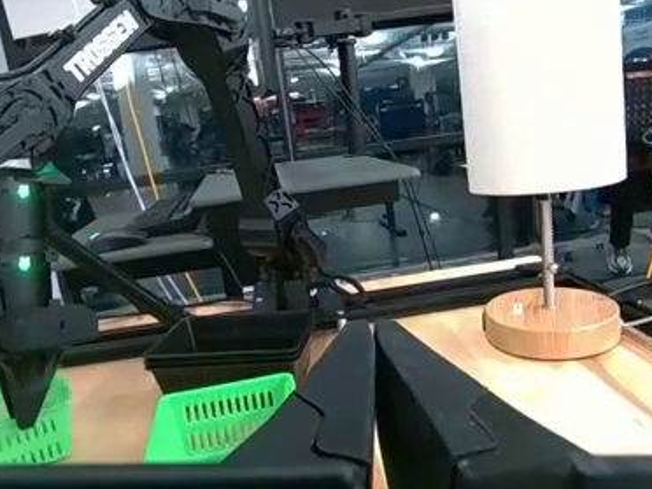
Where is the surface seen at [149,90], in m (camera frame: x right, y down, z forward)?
(-1.100, -0.963, 3.525)

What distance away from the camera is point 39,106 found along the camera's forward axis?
434mm

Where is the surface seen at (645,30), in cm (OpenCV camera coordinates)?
(194.7, -130.3, 343.7)

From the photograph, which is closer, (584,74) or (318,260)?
(584,74)

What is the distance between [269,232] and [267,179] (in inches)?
2.55

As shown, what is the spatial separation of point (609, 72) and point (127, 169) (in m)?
3.420

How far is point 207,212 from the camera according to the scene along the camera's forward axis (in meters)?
1.115

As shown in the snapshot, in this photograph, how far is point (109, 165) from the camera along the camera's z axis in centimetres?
357.5

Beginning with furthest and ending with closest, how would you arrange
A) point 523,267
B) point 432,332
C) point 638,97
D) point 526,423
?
point 638,97 > point 523,267 > point 432,332 > point 526,423

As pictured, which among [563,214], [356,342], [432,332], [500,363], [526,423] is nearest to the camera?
[526,423]

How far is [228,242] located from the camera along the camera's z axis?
1124mm

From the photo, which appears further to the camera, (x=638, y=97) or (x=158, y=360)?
(x=638, y=97)

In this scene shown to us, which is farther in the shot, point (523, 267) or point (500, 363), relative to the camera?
point (523, 267)

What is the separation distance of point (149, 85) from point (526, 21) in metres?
3.365

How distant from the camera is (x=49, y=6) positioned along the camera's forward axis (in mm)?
3314

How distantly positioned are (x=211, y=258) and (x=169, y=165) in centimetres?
265.5

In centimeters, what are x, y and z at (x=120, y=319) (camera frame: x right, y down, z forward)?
(-30.7, 11.2, 84.2)

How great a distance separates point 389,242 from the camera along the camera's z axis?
3596mm

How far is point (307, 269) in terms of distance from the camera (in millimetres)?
740

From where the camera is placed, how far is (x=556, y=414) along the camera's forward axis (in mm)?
478

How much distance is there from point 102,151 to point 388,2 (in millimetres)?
1993

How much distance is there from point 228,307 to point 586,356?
0.510 meters

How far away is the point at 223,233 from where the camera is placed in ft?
3.672
